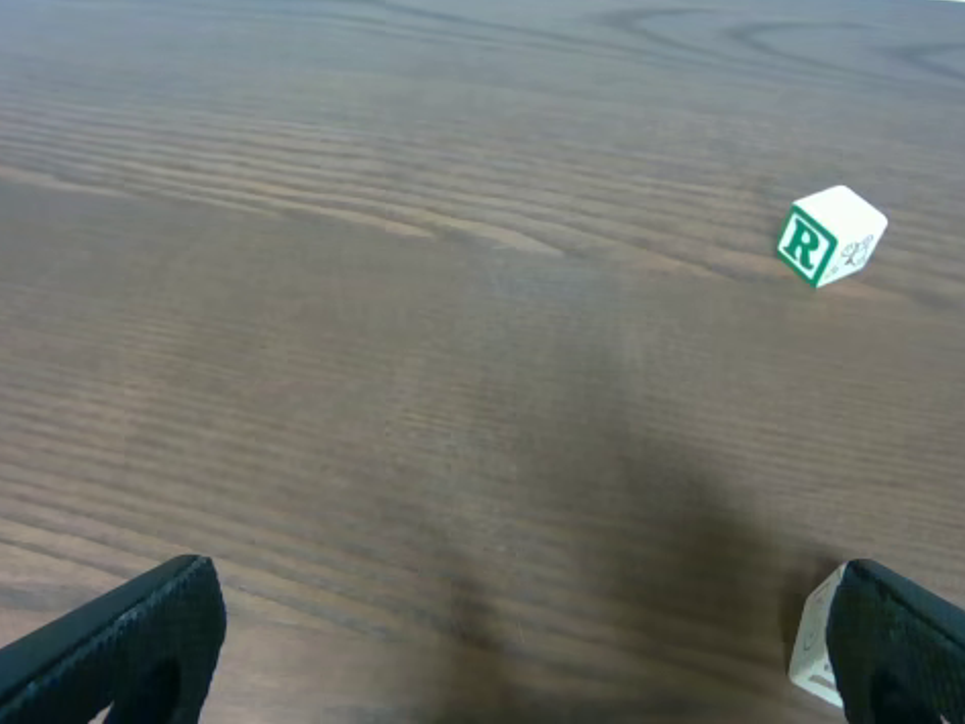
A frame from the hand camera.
* **the cube at <835, 225> fingertip range:** 10 inches
